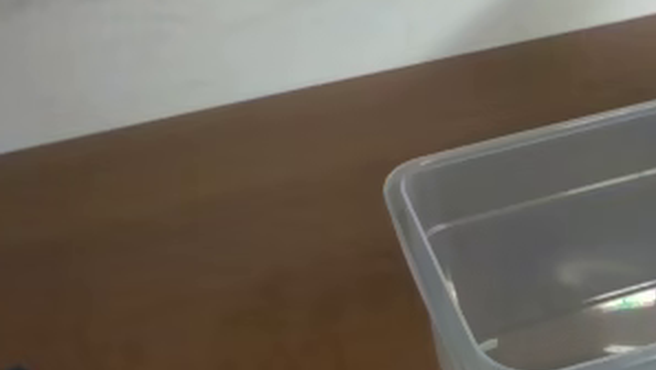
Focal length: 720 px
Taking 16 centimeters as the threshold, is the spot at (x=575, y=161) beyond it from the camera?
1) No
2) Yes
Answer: 2)
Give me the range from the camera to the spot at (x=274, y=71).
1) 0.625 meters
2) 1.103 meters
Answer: 1)
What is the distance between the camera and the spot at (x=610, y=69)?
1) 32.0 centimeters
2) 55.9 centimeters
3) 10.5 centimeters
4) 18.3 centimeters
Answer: 2)
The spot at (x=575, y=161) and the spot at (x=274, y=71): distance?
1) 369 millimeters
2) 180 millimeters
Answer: 1)
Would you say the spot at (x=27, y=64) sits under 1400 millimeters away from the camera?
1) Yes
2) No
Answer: 1)
